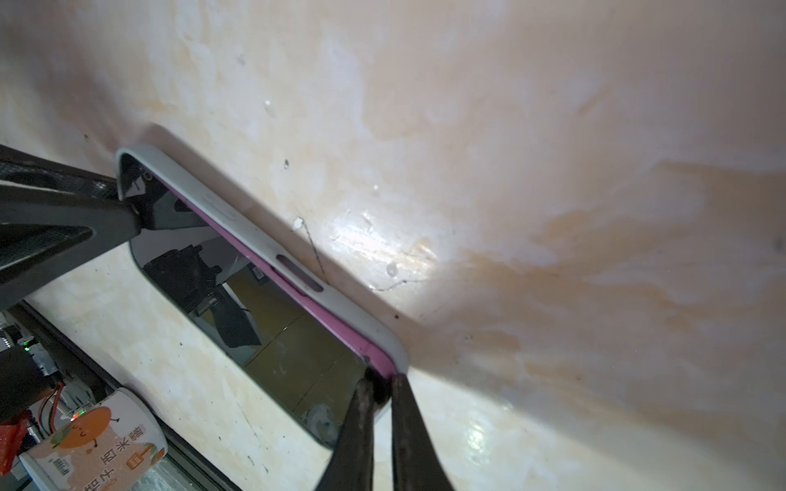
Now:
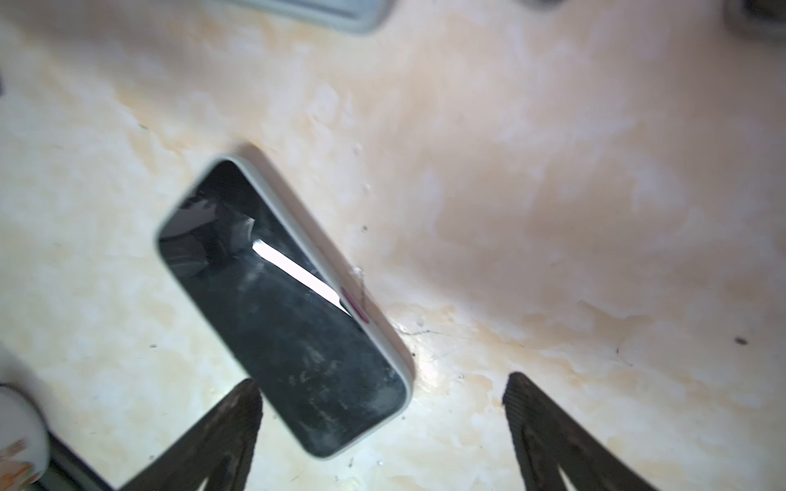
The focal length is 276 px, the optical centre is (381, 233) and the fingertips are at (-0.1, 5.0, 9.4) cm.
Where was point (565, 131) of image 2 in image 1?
out of view
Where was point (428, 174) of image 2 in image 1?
[329, 43]
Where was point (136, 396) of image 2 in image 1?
[190, 388]
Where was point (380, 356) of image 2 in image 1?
[334, 335]
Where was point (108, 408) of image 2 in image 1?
[179, 399]
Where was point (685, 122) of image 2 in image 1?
out of view
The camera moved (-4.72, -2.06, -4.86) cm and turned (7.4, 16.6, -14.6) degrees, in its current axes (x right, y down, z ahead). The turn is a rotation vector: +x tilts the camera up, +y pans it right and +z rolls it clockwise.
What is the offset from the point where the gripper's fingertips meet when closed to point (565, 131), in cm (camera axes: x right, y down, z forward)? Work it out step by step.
Same point in image 1: out of view, so can't triangulate
Estimated depth ≈ 11.4 cm
Right of the camera ≈ 7.7 cm
Down from the camera ≈ -3.9 cm
Offset = (right, down, depth) − fingertips = (7.7, -3.9, 11.4) − (-0.1, 5.0, 9.4) = (7.8, -8.9, 2.0) cm
Between the fingers? no
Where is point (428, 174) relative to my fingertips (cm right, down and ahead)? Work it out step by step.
Same point in image 1: (329, 43)
Lens distortion: small
Corrected for the turn = (329, 43) rotated by (-7.4, -16.6, 14.6) degrees = (295, 63)
Disparity in x = 295 − 428 = -133 px
Pixels from centre = 295 − 381 = -86 px
Depth = (focal length × move right − pixels from centre × move ahead) / disparity = (276 × (-4.72) − (-86) × (-4.86)) / (-133) = (-1302.72 − 417.96) / (-133) = -1720.68 / (-133) = 12.9 cm
Right of the camera ≈ 2.2 cm
Down from the camera ≈ -2.6 cm
Offset = (right, down, depth) − fingertips = (2.2, -2.6, 12.9) − (-0.1, 5.0, 9.4) = (2.3, -7.6, 3.5) cm
Between the fingers? no
